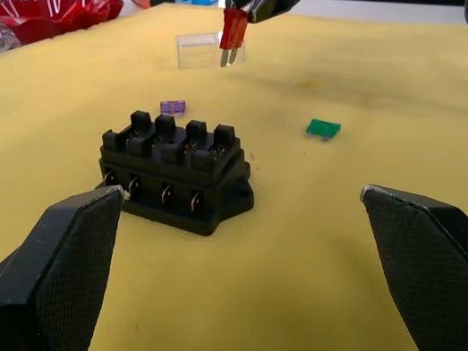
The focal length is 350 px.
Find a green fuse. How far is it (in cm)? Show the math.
Pixel: (322, 130)
Edges: (307, 127), (337, 133)
Span in the image = sqrt((337 - 307)^2 + (133 - 127)^2) = 31 px
Real span: about 1.9 cm
Distance from the camera = focal length * real span / span in the image = 350 * 1.9 / 31 = 21.5 cm
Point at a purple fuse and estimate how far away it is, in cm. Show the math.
Pixel: (173, 107)
Edges: (160, 107), (185, 107)
Span in the image = 185 - 160 = 25 px
Real span: about 1.9 cm
Distance from the camera = focal length * real span / span in the image = 350 * 1.9 / 25 = 26.6 cm
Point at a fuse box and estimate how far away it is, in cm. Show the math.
Pixel: (175, 172)
Edges: (99, 160), (250, 186)
Span in the image = sqrt((250 - 99)^2 + (186 - 160)^2) = 153 px
Real span: about 7.6 cm
Distance from the camera = focal length * real span / span in the image = 350 * 7.6 / 153 = 17.4 cm
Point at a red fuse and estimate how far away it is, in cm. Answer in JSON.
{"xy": [232, 34], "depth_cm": 12.9}
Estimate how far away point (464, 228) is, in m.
0.07
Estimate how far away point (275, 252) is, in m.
0.14
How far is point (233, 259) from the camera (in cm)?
14.4
